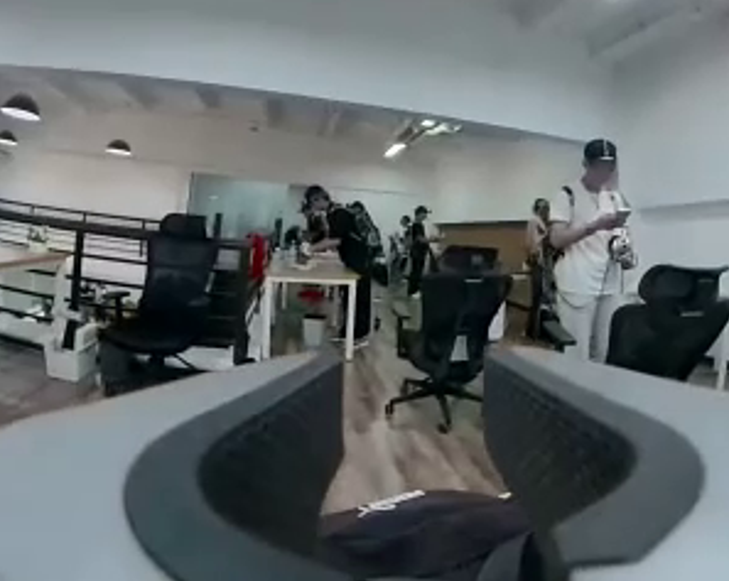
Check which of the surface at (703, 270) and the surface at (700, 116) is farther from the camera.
The surface at (700, 116) is further.
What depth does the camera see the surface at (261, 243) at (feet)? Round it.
I'd say 11ft.
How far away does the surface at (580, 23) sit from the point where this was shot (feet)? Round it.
Approximately 9ft.
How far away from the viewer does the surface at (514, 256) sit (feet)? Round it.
Close to 19ft.
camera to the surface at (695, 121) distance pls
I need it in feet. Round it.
Approximately 8ft.
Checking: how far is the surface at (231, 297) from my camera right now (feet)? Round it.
Roughly 10ft from the viewpoint.
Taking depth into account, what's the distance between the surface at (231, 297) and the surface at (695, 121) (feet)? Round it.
Looks like 15ft.
